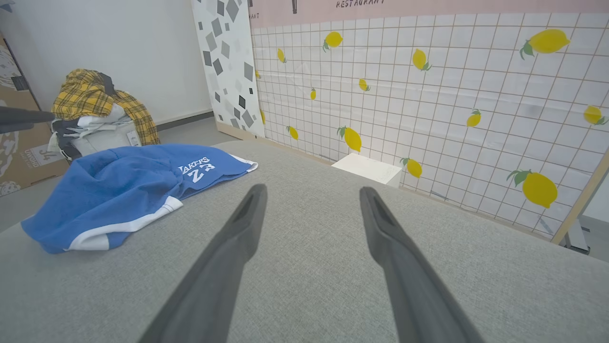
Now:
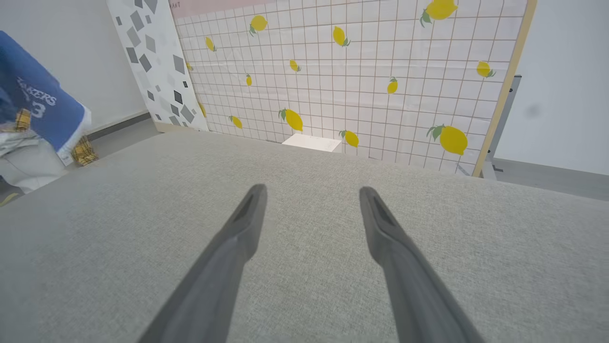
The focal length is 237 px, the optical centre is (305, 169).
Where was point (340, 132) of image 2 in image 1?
[402, 159]
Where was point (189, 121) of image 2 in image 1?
[248, 125]
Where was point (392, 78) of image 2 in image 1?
[475, 110]
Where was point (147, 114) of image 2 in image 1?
[211, 113]
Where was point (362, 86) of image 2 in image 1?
[437, 115]
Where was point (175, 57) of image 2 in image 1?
[246, 64]
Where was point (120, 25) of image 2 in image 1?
[201, 29]
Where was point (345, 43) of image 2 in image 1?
[425, 67]
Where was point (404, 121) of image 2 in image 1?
[481, 159]
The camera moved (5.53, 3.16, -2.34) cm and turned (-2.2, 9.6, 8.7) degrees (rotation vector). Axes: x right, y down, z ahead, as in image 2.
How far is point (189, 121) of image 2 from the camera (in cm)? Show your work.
In image 1: (248, 125)
Lens distortion: small
Corrected for the turn = (248, 125) rotated by (2.2, -9.6, -8.7) degrees = (196, 126)
Shift in x = 196 − 189 = 7 px, too small to triangulate
Depth by eye ≈ 134.2 cm
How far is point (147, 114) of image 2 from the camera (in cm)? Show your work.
In image 1: (211, 113)
Lens distortion: small
Corrected for the turn = (211, 113) rotated by (2.2, -9.6, -8.7) degrees = (151, 117)
Shift in x = 151 − 147 = 4 px, too small to triangulate
Depth by eye ≈ 185.1 cm
